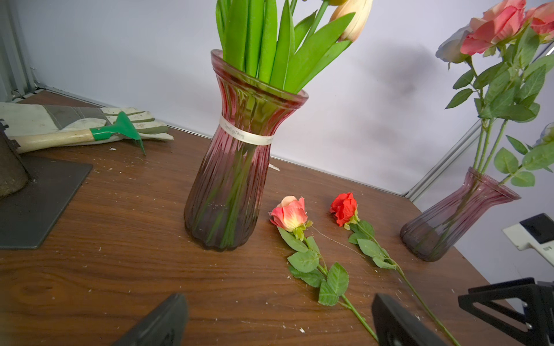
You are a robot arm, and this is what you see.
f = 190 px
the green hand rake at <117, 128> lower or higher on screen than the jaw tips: Higher.
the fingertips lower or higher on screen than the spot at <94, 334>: Higher.
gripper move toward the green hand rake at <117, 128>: Left: 0.27m, then up: 0.02m, then forward: 0.27m.
